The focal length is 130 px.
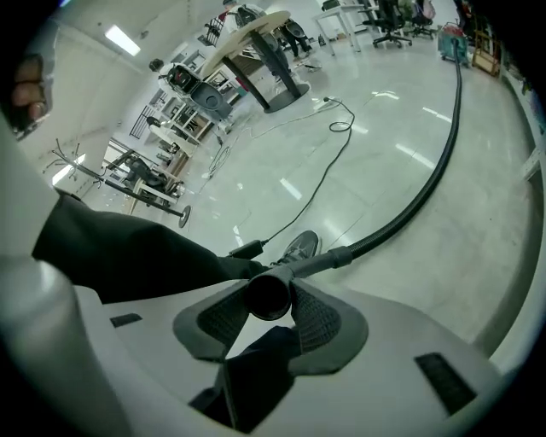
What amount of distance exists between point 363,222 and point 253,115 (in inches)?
71.90

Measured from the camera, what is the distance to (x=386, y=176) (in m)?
0.367

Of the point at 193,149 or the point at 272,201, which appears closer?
the point at 272,201

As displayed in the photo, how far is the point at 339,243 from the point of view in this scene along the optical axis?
0.396 metres

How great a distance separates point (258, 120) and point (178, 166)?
3.286 meters

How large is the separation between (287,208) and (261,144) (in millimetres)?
697

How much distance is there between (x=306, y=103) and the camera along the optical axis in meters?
0.863

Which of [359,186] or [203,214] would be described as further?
[203,214]

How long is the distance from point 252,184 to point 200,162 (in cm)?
181.4

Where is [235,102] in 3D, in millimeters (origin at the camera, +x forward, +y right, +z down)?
(2978, -1020, -3325)

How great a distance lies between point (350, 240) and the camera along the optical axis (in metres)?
0.379

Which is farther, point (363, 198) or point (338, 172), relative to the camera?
point (338, 172)

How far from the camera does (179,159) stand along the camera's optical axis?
320.2cm

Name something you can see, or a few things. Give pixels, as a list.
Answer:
- thin cable (325, 175)
- hose (418, 201)
- floor (478, 231)
- shoe (299, 248)

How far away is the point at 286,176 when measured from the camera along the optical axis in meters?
0.669

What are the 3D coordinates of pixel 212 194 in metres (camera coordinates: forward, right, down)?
(1.151, -0.539, -0.214)

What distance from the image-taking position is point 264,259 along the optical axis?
0.548 m

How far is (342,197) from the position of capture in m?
0.447
